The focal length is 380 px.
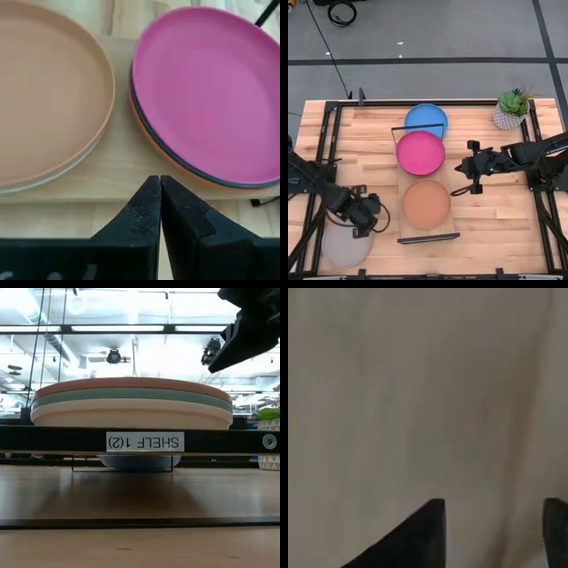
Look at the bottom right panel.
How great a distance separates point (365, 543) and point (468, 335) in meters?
0.09

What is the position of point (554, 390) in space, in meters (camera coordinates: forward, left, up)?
(0.148, -0.050, 0.015)

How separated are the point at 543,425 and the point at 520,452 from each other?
0.01 m

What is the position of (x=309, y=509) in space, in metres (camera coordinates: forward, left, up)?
(0.159, 0.048, -0.033)

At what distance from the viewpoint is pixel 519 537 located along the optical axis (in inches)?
6.18

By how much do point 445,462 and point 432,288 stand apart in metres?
0.07

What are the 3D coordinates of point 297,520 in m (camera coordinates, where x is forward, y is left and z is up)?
(0.160, 0.053, -0.038)

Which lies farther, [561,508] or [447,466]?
[447,466]

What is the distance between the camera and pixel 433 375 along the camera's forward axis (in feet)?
0.49

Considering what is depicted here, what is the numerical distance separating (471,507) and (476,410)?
4.0 centimetres

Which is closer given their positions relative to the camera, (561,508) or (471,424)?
(561,508)

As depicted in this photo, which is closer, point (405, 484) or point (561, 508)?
point (561, 508)

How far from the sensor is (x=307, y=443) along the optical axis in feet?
0.51

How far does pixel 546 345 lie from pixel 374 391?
0.225ft

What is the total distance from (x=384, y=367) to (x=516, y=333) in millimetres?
52

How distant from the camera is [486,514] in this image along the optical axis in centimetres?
15.6

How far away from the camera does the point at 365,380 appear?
5.94 inches

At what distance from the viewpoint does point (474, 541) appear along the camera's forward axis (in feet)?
0.52

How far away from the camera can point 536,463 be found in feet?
0.50

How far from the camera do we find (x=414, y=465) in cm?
15.5

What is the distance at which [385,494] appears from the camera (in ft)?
0.51
